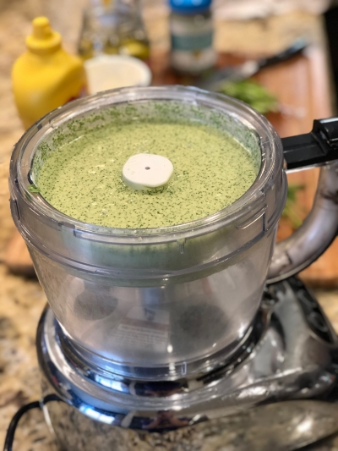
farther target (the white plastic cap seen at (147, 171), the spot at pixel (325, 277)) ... the spot at pixel (325, 277)
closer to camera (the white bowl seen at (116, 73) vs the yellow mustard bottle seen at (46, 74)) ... the yellow mustard bottle
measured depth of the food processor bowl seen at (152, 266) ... 44.7 centimeters
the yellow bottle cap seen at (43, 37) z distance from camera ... 72.8 centimeters
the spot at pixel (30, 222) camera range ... 46.7 centimeters
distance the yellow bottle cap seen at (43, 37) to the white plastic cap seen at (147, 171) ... 31.3 centimeters
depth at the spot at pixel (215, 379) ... 52.7 centimeters
